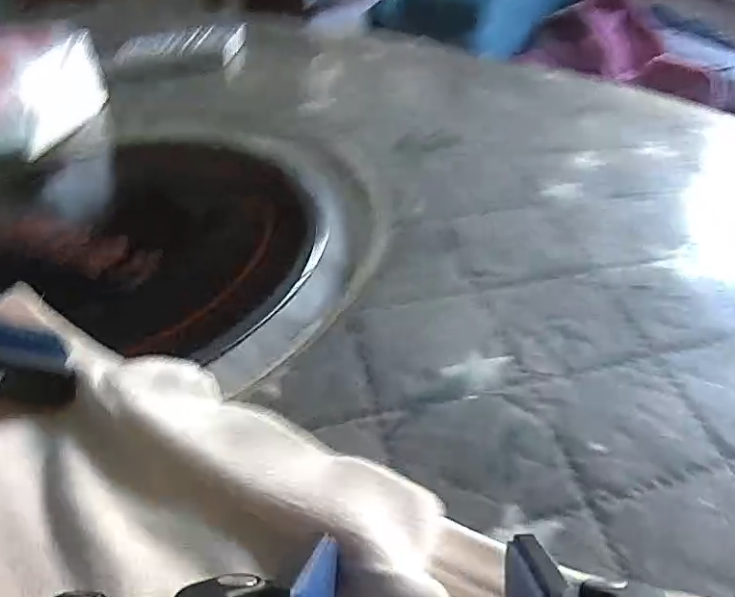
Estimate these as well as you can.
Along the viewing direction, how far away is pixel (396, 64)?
51.9 cm
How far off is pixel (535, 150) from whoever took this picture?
39.3 cm
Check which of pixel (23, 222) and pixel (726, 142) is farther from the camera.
Pixel (726, 142)
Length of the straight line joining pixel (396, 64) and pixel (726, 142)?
24.4 cm
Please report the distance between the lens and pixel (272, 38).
58.7 cm
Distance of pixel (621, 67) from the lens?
128.2 cm
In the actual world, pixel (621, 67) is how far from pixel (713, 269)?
112.5 cm
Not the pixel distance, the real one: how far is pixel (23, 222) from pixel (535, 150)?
28.5 cm
